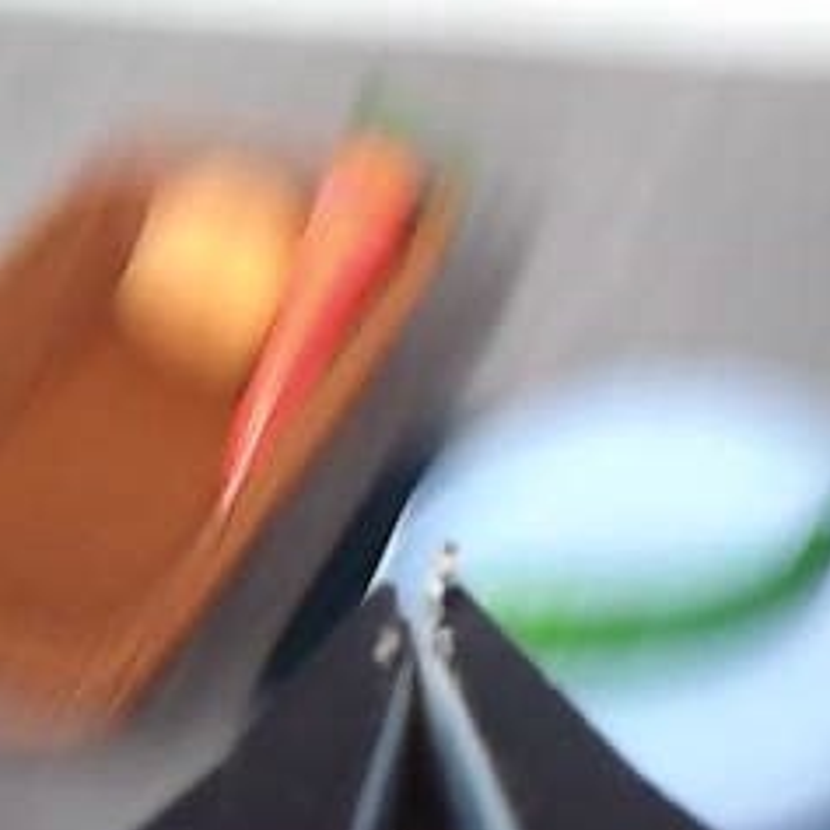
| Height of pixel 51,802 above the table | 0 cm |
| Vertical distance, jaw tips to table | 35 cm |
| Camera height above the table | 45 cm |
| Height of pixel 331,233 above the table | 7 cm |
